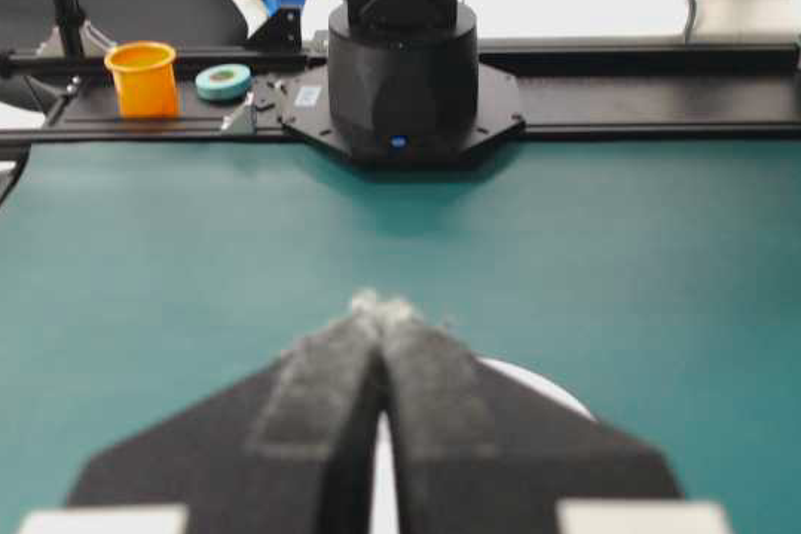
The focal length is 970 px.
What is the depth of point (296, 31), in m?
0.94
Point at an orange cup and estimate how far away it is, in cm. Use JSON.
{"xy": [140, 66], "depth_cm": 83.3}
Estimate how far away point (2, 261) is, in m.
0.66
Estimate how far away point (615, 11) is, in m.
1.12
